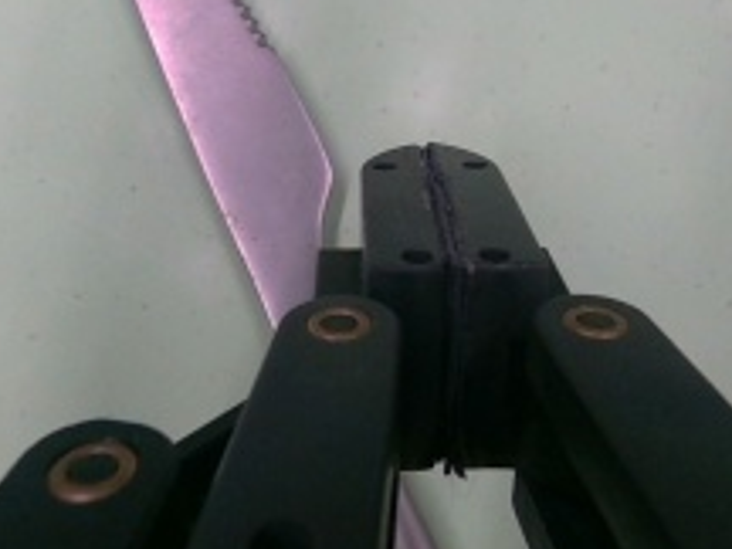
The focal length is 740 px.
From the camera's viewpoint, the farther of the spot at (293, 211) and the spot at (662, 364) is the spot at (293, 211).
From the camera's viewpoint, the farther of the spot at (157, 459) and the spot at (482, 35) is the spot at (482, 35).
In camera coordinates, the spot at (686, 130) has a depth of 0.14 m.
The depth at the spot at (150, 116) is 0.14 m.
The spot at (157, 459) and the spot at (293, 211) sit about 0.08 m from each other.
The distance from the spot at (482, 35) to the spot at (150, 116) is 0.06 m.
